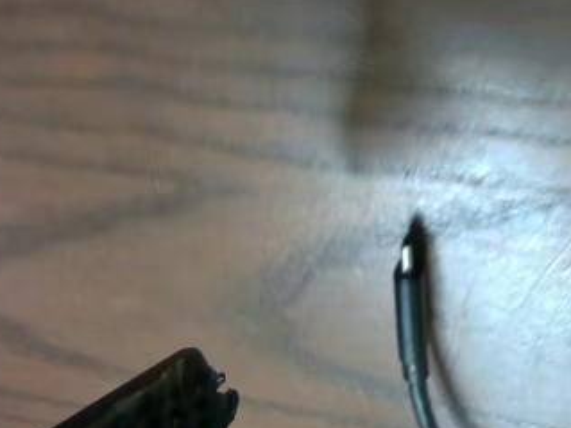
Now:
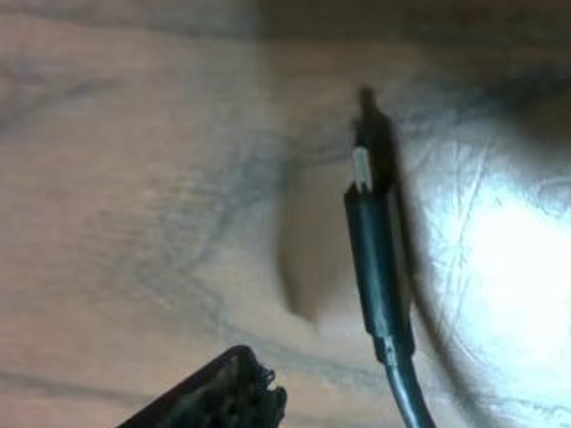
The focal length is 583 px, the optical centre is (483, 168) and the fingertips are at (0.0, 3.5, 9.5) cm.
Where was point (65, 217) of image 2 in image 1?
[197, 268]
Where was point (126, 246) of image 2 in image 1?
[235, 290]
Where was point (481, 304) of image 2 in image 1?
[474, 345]
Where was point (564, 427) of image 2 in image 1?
out of view
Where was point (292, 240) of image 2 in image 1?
[353, 295]
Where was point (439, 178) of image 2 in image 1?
[455, 263]
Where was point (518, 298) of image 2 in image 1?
[500, 343]
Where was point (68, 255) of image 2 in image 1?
[193, 293]
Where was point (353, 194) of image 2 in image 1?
[398, 272]
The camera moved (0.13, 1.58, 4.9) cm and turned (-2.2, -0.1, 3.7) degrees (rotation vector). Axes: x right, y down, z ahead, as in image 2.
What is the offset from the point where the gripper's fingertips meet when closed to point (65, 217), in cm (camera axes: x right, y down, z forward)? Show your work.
Match in image 1: (197, 268)
Lens distortion: small
Corrected for the turn = (197, 268) rotated by (2.2, 0.1, -3.7) degrees = (206, 263)
Shift in x = 206 - 65 = 141 px
Pixels from centre = 206 - 483 = -277 px
Depth = (focal length · move right - pixels from centre · move ahead) / shift = (583 · 0.13 - (-277) · 4.9) / 141 = (75.79 - (-1357.3)) / 141 = 1433.09 / 141 = 10.2 cm
Right of the camera = (x - centre x) · depth / focal length = (65 - 483) · 10.2 / 583 = -7.3 cm
Down from the camera = (y - centre y) · depth / focal length = (217 - 168) · 10.2 / 583 = 0.9 cm
From the fingertips = (right, down, depth) - fingertips = (-7.3, 0.9, 10.2) - (0.0, 3.5, 9.5) = (-7.3, -2.6, 0.7) cm
If I closed now, would that point be between the fingertips? no
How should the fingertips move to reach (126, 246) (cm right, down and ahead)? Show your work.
Match in image 1: (235, 290)
Lens distortion: small
Corrected for the turn = (235, 290) rotated by (2.2, 0.1, -3.7) degrees = (246, 282)
Shift in x = 246 - 126 = 120 px
Pixels from centre = 246 - 483 = -237 px
Depth = (focal length · move right - pixels from centre · move ahead) / shift = (583 · 0.13 - (-237) · 4.9) / 120 = (75.79 - (-1161.3)) / 120 = 1237.09 / 120 = 10.3 cm
Right of the camera = (x - centre x) · depth / focal length = (126 - 483) · 10.3 / 583 = -6.3 cm
Down from the camera = (y - centre y) · depth / focal length = (246 - 168) · 10.3 / 583 = 1.4 cm
From the fingertips = (right, down, depth) - fingertips = (-6.3, 1.4, 10.3) - (0.0, 3.5, 9.5) = (-6.3, -2.1, 0.8) cm
If I closed now, would that point be between the fingertips? no
